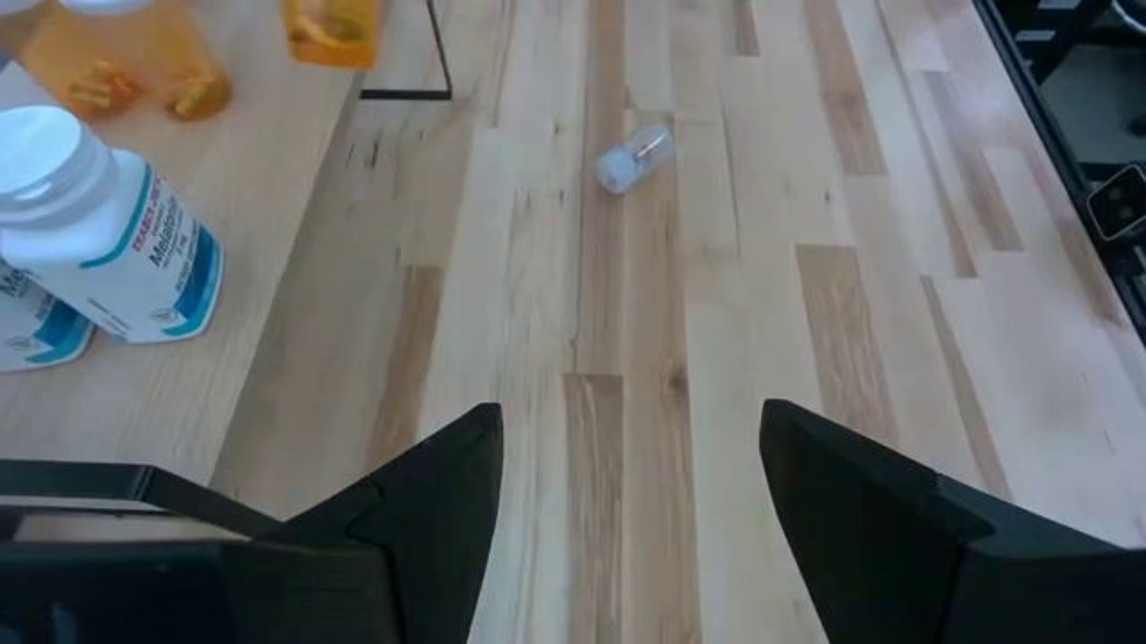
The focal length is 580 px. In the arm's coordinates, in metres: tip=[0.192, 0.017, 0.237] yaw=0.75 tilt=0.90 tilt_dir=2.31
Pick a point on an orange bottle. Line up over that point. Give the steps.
Orange bottle: pixel (45, 36)
Spot straight below the gripper: (596, 598)
Offset right in the image ~ -0.257 m
Offset up in the image ~ 0.214 m
Image right, in the arm's axes = (cos(yaw), sin(yaw)) = (cos(0.75), sin(0.75)) = (0.732, 0.682)
Image up, in the arm's axes = (-sin(yaw), cos(yaw)) = (-0.682, 0.732)
Move = offset right * image right + offset up * image up = -0.257 * (0.732, 0.682) + 0.214 * (-0.682, 0.732) = (-0.334, -0.019) m
Goal = tip + move = (0.192, 0.017) + (-0.334, -0.019) = (-0.142, -0.002) m
Length of the move = sqrt((-0.334)**2 + (-0.019)**2) = 0.335 m
Lined up to begin with (within 0.02 m)? 0.335 >= 0.02, so no
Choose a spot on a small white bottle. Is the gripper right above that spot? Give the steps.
Small white bottle: pixel (627, 163)
Spot straight below the gripper: (596, 598)
Offset right in the image ~ 0.029 m
Offset up in the image ~ 0.309 m
Image right, in the arm's axes = (cos(yaw), sin(yaw)) = (cos(0.75), sin(0.75)) = (0.732, 0.682)
Image up, in the arm's axes = (-sin(yaw), cos(yaw)) = (-0.682, 0.732)
Move = offset right * image right + offset up * image up = 0.029 * (0.732, 0.682) + 0.309 * (-0.682, 0.732) = (-0.190, 0.246) m
Goal = tip + move = (0.192, 0.017) + (-0.190, 0.246) = (0.002, 0.263) m
Length of the move = sqrt((-0.190)**2 + 0.246**2) = 0.311 m
Lined up (within 0.02 m)? 0.311 >= 0.02, so no
